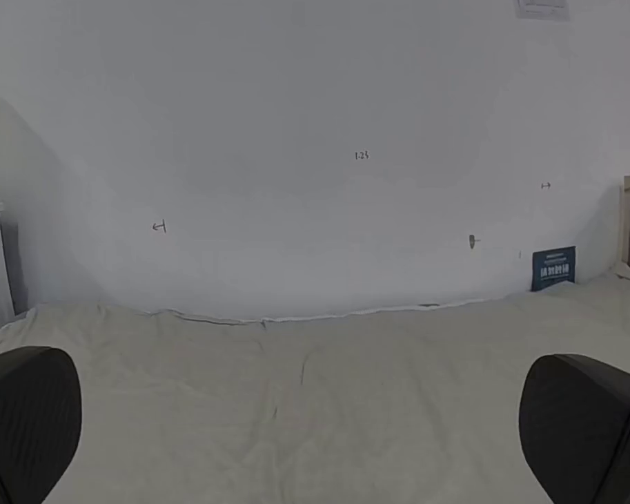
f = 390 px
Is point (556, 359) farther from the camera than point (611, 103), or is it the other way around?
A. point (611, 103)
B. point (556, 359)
A
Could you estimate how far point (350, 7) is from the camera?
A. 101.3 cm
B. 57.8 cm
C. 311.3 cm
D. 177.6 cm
A
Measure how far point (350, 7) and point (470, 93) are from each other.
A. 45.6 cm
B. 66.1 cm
A
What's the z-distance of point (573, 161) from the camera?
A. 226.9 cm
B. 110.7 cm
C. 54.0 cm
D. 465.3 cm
B
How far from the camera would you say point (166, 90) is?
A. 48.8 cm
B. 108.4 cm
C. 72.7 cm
B
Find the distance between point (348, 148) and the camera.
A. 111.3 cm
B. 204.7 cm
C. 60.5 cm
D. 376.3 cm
A
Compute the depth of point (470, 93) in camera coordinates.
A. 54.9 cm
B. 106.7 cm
B
